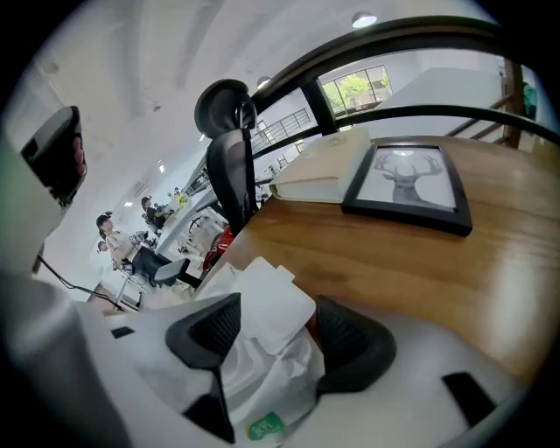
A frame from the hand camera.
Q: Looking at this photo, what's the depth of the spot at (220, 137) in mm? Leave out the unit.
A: 244
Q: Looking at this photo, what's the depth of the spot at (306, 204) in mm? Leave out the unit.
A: 225
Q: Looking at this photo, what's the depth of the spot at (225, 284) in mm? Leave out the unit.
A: 153
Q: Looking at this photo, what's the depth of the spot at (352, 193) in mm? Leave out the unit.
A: 167
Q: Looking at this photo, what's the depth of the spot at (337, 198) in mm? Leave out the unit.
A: 180
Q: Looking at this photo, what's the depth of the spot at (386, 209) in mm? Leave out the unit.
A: 124
